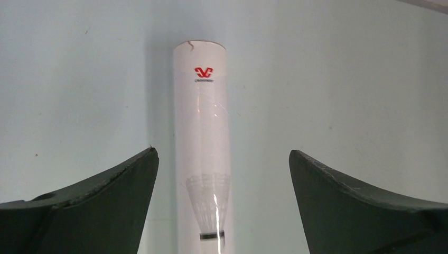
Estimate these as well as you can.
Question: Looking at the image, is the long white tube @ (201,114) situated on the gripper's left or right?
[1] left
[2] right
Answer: [1]

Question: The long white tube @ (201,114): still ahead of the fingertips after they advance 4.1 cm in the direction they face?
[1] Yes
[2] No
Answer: [1]

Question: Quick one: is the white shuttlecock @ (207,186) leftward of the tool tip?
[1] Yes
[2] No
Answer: [1]

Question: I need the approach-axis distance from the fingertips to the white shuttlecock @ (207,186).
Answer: 21 mm

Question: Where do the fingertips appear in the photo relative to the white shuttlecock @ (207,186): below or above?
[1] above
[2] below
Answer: [1]

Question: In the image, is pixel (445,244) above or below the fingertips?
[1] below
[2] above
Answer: [1]

